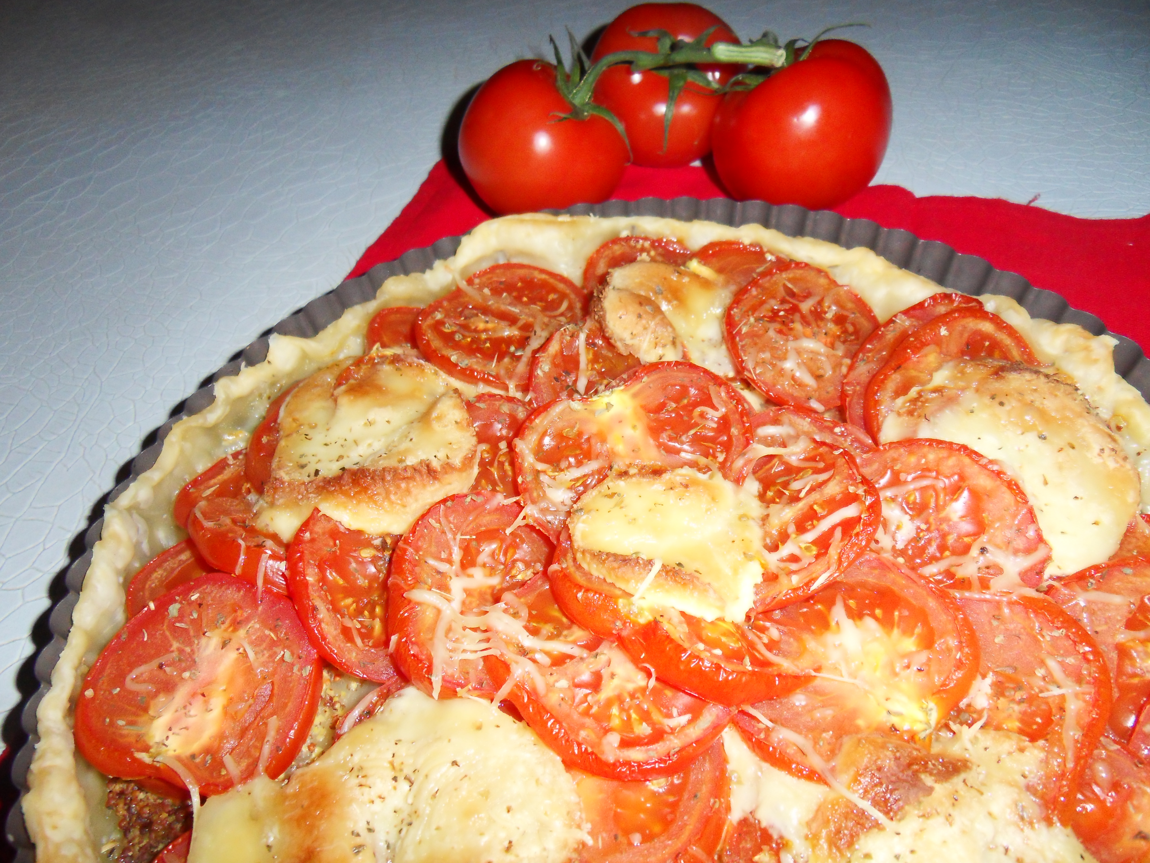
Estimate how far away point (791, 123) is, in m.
0.272
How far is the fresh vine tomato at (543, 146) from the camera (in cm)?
30.9
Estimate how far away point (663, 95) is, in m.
0.307
